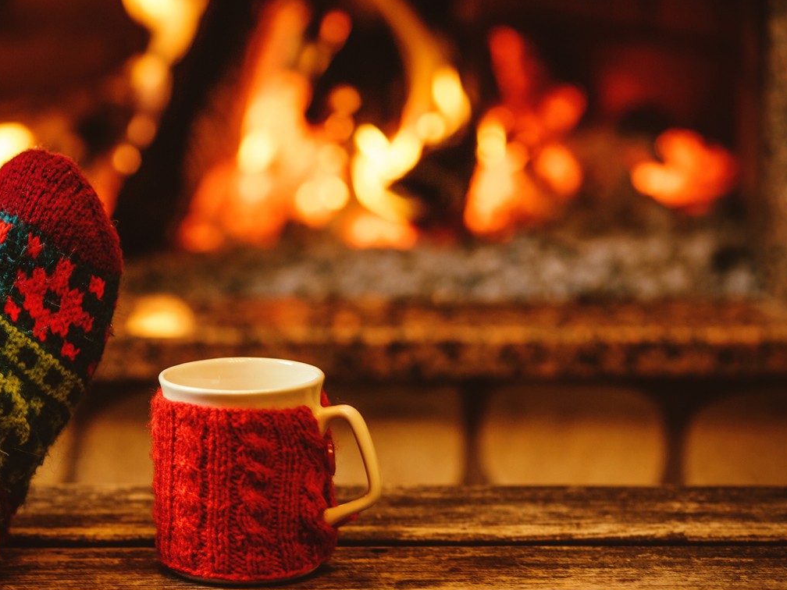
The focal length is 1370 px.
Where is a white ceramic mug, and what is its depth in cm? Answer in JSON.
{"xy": [272, 395], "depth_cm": 60.1}
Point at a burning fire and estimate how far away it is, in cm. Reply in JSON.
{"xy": [364, 151], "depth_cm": 134.1}
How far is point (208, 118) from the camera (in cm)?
134.5
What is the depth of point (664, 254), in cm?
130.3
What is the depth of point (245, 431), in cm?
60.0
